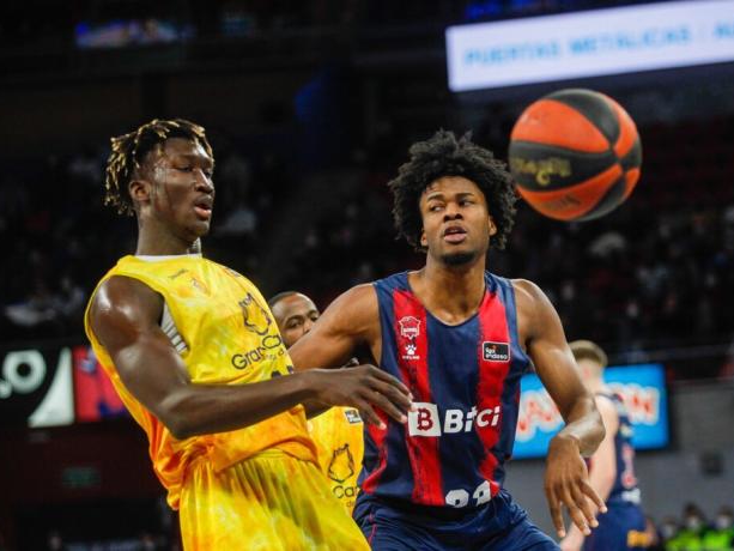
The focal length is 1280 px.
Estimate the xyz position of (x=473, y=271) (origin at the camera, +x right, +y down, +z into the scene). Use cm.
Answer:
(37, -1, 445)

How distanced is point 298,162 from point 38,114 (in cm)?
477

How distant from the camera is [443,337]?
436 centimetres

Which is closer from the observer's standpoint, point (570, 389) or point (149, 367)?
point (149, 367)

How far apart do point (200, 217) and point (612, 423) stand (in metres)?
3.85

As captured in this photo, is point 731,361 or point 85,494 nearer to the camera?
point 731,361

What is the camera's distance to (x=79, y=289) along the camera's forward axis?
17.1 meters

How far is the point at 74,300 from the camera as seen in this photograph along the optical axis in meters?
16.7

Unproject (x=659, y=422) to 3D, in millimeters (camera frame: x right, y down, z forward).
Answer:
(2969, 1491, 12979)

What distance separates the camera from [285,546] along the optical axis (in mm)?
3526

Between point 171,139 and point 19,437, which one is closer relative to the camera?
point 171,139

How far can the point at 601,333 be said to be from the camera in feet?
44.3

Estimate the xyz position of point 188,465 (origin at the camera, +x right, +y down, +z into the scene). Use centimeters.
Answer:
(-51, 54, 366)

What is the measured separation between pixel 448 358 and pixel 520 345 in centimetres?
27

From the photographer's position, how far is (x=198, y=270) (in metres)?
3.73

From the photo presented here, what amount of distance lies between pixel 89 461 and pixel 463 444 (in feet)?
38.5

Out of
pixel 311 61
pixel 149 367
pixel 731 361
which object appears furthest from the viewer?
pixel 311 61

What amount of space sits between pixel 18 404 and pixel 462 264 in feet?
35.9

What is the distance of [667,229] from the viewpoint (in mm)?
16603

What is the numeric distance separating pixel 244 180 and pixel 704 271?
7.61m

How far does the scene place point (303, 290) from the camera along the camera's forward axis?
16321 millimetres

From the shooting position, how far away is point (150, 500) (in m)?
15.3

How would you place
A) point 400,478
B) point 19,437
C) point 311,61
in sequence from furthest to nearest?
point 311,61, point 19,437, point 400,478
